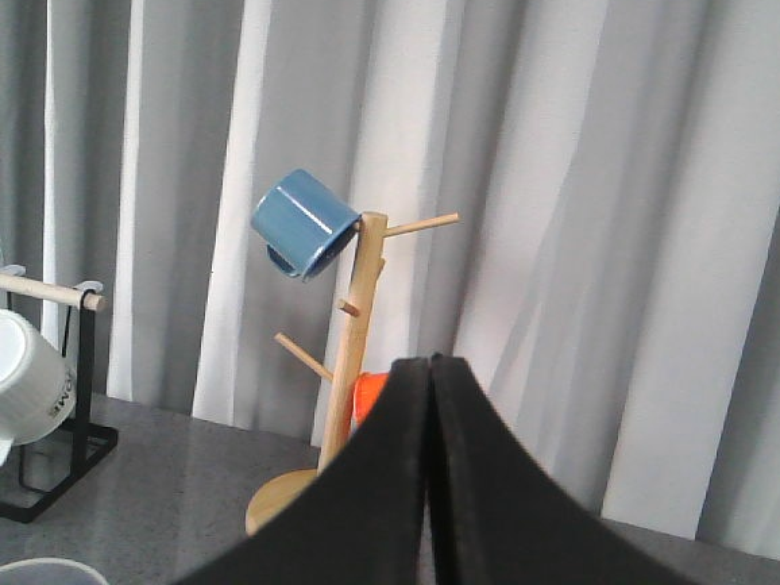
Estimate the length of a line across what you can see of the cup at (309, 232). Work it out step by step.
Real span ~ 7.6 cm
Edges: (264, 196), (336, 255)
Span in pixels = sqrt((336 - 264)**2 + (255 - 196)**2) = 93 px
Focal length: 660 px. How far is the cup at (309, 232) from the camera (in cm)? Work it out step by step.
Depth = focal length * real span / span in pixels = 660 * 7.6 / 93 = 53.9 cm
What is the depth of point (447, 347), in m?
0.711
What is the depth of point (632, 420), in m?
0.664
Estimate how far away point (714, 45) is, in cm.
58.1
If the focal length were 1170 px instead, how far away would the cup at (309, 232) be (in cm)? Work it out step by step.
Depth = focal length * real span / span in pixels = 1170 * 7.6 / 93 = 95.6 cm
